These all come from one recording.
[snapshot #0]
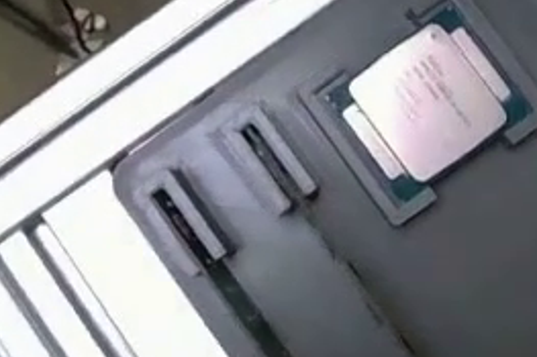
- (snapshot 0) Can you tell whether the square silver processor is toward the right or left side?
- Right.
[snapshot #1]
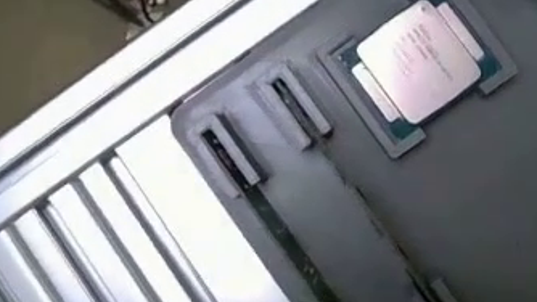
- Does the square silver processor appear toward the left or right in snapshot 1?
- Right.
